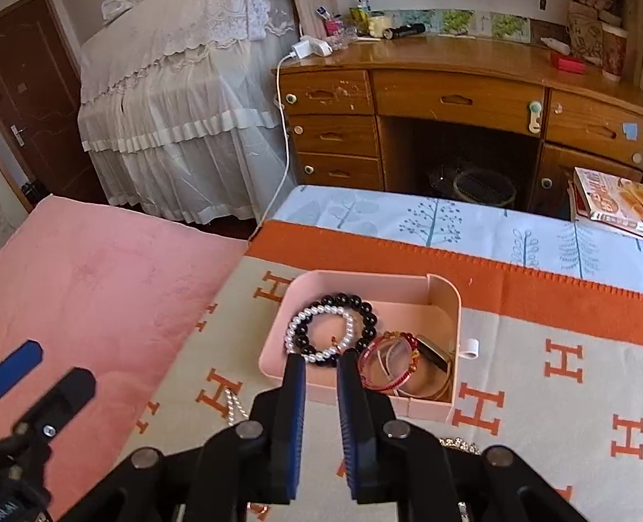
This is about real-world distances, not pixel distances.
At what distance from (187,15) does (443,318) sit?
1402mm

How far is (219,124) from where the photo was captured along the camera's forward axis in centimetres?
114.0

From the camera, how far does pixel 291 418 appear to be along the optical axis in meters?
0.081

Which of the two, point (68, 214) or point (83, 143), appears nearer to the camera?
point (68, 214)

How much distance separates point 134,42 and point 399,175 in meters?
1.395

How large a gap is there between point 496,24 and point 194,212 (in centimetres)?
158.9

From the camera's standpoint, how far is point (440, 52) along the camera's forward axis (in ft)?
2.777

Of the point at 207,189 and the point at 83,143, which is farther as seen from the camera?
the point at 83,143

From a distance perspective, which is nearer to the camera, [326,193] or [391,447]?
[391,447]

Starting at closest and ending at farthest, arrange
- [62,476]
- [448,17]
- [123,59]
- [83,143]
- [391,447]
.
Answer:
[391,447], [62,476], [448,17], [123,59], [83,143]

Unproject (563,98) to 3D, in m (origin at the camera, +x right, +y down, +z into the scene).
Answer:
(0.605, -0.416, 0.621)

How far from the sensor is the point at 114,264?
769 millimetres

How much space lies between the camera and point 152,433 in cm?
31.2

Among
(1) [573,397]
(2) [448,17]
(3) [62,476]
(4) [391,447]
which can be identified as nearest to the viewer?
(4) [391,447]

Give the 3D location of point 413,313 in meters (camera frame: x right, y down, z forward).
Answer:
(0.099, 0.056, 0.354)

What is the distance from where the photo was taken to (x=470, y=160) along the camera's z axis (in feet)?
3.891

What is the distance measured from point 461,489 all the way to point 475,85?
0.928 metres

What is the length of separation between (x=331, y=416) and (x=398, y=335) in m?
0.100

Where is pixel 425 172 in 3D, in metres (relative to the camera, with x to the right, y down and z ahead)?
(0.415, -0.354, 1.285)

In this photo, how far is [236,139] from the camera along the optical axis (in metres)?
1.161

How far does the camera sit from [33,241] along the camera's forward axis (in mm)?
1054

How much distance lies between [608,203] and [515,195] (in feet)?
1.874

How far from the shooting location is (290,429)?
0.077 m
